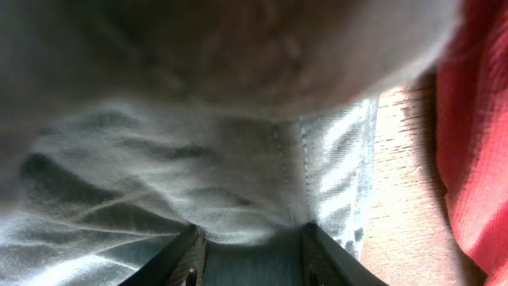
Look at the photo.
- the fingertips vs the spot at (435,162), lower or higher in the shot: lower
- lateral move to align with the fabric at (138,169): 3.0cm to the left
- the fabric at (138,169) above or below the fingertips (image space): above
